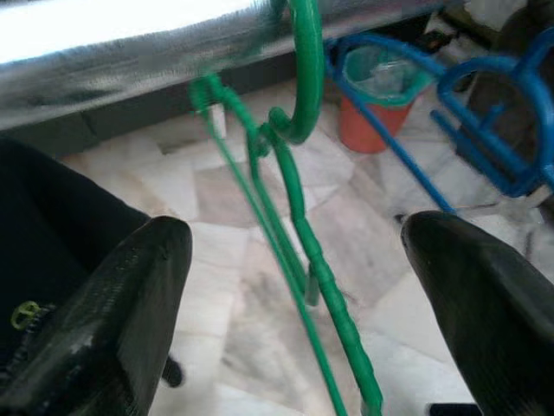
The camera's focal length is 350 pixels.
camera depth of point 333,185	109.8 centimeters
point 201,205 z-depth	102.3 centimeters
line length point 511,358 to point 201,205	100.0 centimeters
point 511,358 distance to camera	6.1 centimeters
nearer of point 193,201 and point 224,392	Point 224,392
camera depth of point 356,178	112.1 centimeters
